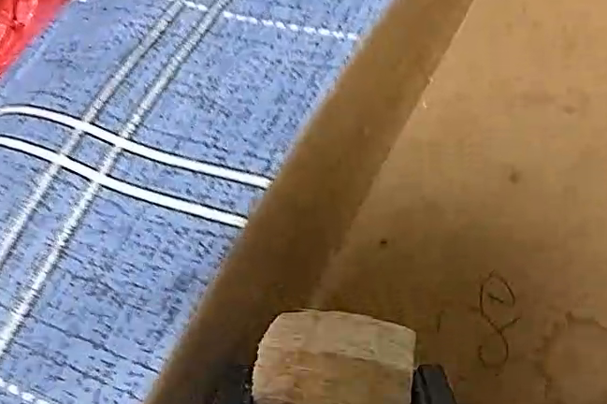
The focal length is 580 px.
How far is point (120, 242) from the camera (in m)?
0.163
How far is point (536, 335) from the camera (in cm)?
13.9
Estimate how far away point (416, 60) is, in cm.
17.6
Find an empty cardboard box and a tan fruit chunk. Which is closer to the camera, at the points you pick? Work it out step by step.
Empty cardboard box: pixel (422, 2), depth ≈ 17.0 cm
Tan fruit chunk: pixel (336, 382), depth ≈ 10.4 cm
Compare the depths: 10.4 < 17.0
Closer: tan fruit chunk
